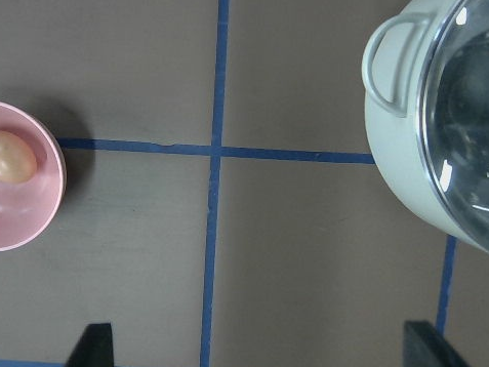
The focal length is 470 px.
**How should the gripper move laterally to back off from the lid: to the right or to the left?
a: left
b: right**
a

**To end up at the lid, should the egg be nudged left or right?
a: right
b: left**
a

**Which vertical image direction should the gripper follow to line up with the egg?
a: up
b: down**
a

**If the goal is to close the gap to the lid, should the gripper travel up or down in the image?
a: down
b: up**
b

